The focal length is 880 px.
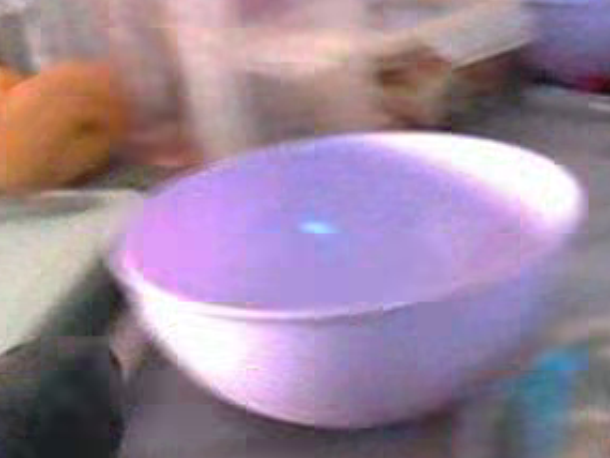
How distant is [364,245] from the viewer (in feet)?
1.044

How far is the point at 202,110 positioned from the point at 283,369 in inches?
8.27

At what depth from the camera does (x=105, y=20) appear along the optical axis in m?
0.514

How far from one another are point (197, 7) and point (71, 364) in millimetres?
310

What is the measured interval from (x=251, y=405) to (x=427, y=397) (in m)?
0.049

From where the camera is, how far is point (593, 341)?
9.66 inches

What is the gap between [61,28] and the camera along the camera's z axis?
2.182 ft

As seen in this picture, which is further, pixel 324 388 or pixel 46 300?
pixel 46 300

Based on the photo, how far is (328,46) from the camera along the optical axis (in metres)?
0.389

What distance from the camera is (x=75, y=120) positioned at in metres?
0.511

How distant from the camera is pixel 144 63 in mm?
520

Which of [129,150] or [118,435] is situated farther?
[129,150]

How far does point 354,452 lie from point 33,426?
185 mm

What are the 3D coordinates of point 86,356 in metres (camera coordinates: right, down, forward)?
(-0.022, 0.013, 0.086)

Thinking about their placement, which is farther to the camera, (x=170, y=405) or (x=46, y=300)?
(x=46, y=300)

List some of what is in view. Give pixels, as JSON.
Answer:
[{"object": "bowl", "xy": [345, 268]}]

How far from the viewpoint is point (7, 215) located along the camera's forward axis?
0.432m

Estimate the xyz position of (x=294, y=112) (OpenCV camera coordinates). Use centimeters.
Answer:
(-0.4, -5.0, 39.3)
